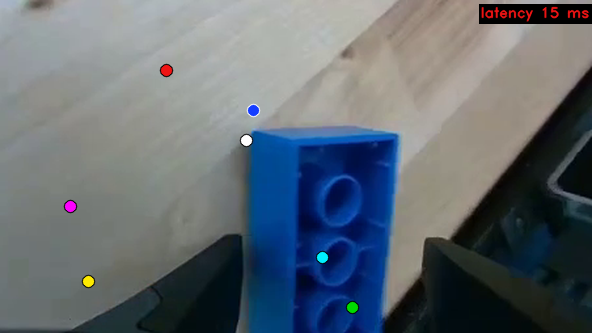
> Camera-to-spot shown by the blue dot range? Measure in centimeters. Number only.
10.9
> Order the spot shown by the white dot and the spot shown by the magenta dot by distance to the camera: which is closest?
spot shown by the magenta dot
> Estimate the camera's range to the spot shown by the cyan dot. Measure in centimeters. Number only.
10.4
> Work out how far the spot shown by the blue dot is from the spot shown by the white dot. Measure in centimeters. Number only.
0.8
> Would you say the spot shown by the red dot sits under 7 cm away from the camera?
no
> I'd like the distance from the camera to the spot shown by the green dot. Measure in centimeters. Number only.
10.9
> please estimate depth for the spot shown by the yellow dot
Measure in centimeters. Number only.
9.4
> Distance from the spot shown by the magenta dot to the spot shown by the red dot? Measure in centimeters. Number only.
3.6
